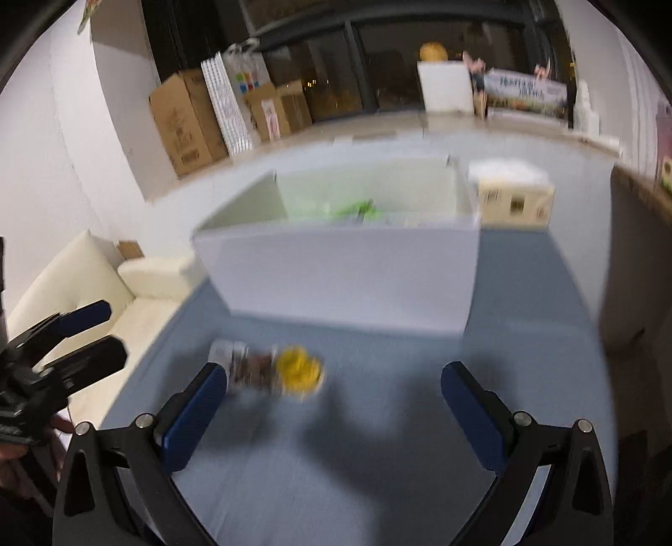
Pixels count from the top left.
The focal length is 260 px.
### Tell me the distance from the viewpoint to point <290, 420>. In centimetres, please. Roughly is fine. Don't use digits.
Twenty centimetres.

### Hey, which is nearer the camera, point <357, 113> or point <446, 310>?
Point <446, 310>.

### what depth is point <270, 415> at
In centimetres, please. Roughly is fine. Don't use digits.
Twenty-one centimetres.

### Straight-line distance, point <514, 165> to point <357, 113>, in centimetres? Roughly is fine. Don't use digits.
Eighty centimetres.

### Camera distance of point <382, 96>, in centimetres? Roughly is fine. Don't use digits.
Seventy-eight centimetres.

### is point <451, 226> nearer to camera compared to point <514, 165>
Yep.

